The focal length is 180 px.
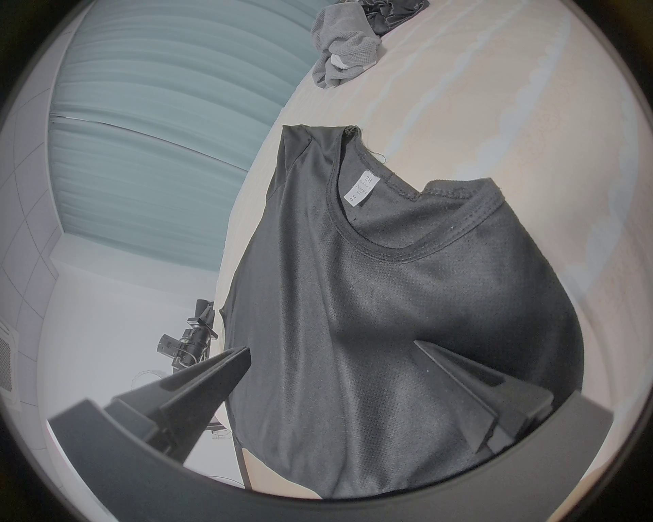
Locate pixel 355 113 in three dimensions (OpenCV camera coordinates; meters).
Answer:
(0.038, -0.190, 0.185)

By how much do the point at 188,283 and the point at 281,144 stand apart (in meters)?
2.487

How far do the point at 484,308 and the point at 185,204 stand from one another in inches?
83.19

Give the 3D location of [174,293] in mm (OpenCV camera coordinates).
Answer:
(-1957, 418, 1822)

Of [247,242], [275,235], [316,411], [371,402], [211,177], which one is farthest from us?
[211,177]

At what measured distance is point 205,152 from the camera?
113.3 centimetres

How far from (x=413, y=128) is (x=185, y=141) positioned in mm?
1722

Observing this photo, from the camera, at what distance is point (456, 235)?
77 millimetres

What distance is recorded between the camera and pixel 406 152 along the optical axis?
11.7 cm

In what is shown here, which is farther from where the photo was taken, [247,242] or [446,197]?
[247,242]

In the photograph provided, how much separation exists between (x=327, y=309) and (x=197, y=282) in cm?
261.8

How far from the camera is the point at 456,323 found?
7.0 cm

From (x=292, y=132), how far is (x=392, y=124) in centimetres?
21.3

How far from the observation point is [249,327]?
11.60 inches

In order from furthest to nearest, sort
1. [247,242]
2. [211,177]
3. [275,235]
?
[211,177]
[247,242]
[275,235]

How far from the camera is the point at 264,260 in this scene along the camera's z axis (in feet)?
0.952

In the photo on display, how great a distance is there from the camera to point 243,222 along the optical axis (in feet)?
1.980

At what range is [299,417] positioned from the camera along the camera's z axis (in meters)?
0.142

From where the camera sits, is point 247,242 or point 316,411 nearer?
point 316,411

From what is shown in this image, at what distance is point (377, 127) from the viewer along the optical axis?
14.9 cm

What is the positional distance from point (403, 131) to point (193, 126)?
164.6 cm

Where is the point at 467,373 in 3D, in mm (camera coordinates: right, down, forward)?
(53, 42, 48)

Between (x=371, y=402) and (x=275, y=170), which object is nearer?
(x=371, y=402)
